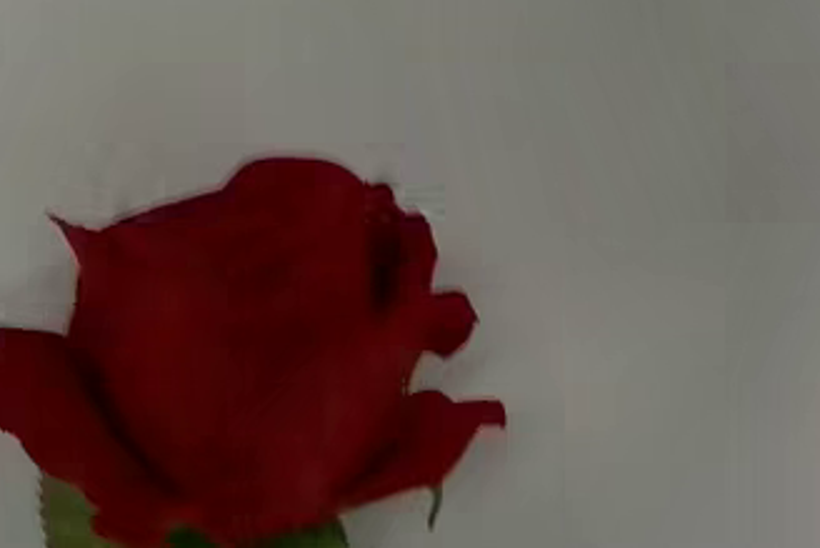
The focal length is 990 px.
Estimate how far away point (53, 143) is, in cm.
20.3
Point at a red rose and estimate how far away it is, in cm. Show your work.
Pixel: (271, 349)
Edges: (10, 432), (438, 293)
Span in the image = sqrt((438 - 10)^2 + (432 - 293)^2) = 450 px
True span: about 7.6 cm
Distance = focal length * true span / span in the image = 990 * 7.6 / 450 = 16.7 cm
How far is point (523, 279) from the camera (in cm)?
23.4
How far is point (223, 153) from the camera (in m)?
0.21
